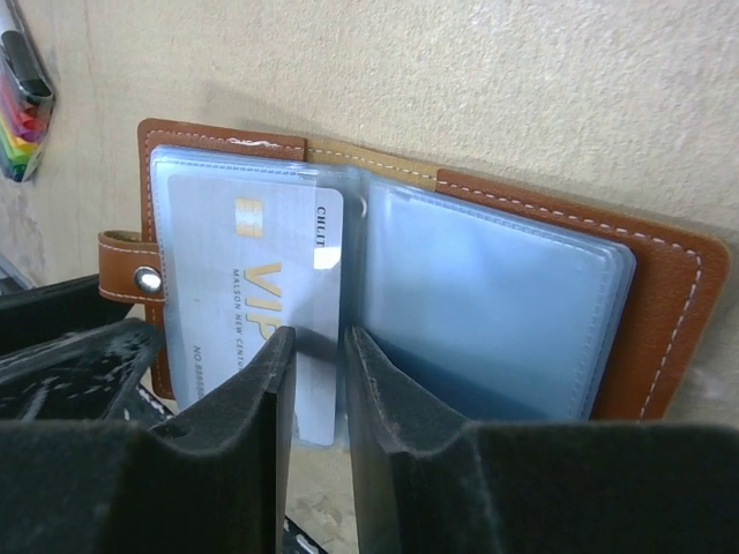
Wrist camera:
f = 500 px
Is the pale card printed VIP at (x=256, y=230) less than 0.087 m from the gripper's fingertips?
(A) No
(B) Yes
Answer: B
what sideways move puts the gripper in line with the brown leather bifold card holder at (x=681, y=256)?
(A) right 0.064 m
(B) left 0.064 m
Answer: A
